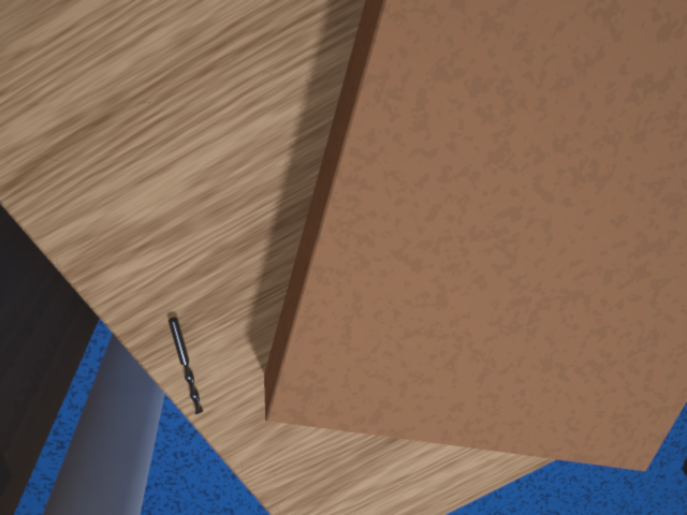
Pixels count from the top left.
Say whether the box at <498, 233> is located less than 10 cm from the camera that shot this. Write 1 for yes and 0 for no.
0

When you look at this photo, can you tell me which of the two, pixel <221, 232> or pixel <493, 148>, is positioned farther away from the camera that took it?
Pixel <221, 232>.

How much further from the lens than pixel <334, 325> is pixel <160, 457>?
82.2 cm.

please estimate depth for pixel <581, 87>
21.9 cm.

Is pixel <135, 237> less than 20 cm from the camera? Write 1 for yes and 0 for no.
0

Find the depth of pixel <555, 305>.
25.6 cm.

